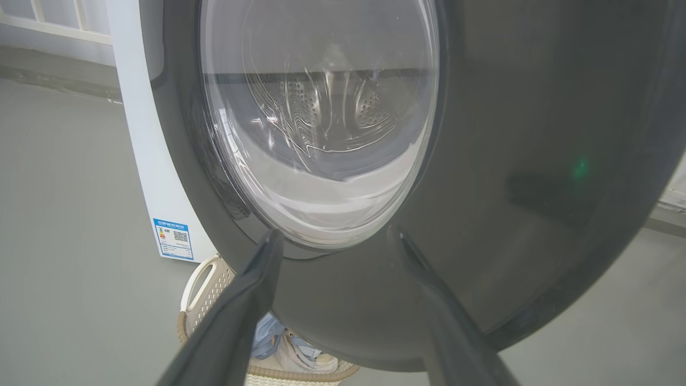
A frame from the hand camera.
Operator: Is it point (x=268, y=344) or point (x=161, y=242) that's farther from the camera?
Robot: Point (x=161, y=242)
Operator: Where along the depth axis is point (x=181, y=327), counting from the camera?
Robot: ~35.8 cm
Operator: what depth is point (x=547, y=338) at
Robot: ~63.8 cm
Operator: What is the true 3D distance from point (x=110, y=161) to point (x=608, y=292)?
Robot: ~164.9 cm
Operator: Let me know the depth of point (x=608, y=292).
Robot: ~83.1 cm
